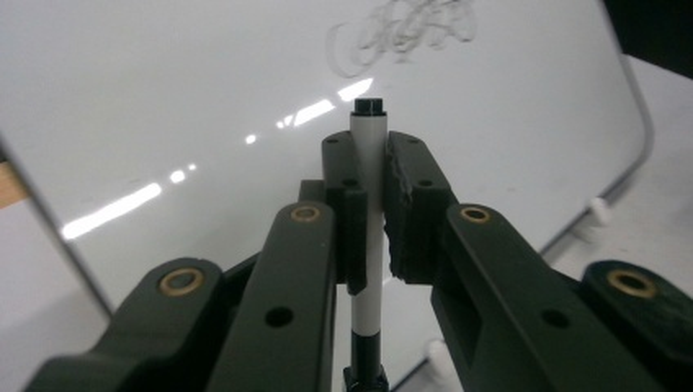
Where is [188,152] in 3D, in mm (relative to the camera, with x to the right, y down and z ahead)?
(-70, -19, 156)

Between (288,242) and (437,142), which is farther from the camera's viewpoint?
(437,142)

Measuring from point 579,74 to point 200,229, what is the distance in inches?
11.38

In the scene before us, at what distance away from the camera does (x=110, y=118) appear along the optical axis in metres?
0.145

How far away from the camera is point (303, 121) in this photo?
17.9 centimetres

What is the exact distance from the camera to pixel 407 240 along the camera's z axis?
9.0 centimetres

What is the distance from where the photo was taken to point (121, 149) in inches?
5.75

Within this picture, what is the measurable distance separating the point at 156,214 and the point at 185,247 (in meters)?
0.018

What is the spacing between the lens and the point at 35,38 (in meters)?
0.137

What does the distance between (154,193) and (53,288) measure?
0.183 metres

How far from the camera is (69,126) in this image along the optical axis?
0.139 meters

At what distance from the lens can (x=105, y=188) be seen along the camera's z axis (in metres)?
0.143

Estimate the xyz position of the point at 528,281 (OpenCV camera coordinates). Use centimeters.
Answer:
(3.1, 1.5, 6.1)

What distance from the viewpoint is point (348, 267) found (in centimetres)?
8.7

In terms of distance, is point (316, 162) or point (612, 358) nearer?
point (612, 358)

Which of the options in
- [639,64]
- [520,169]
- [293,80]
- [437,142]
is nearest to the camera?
[293,80]

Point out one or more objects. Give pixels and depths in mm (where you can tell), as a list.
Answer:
- scribble [404,31]: 207 mm
- marker [373,227]

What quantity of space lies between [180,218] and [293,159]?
58 millimetres
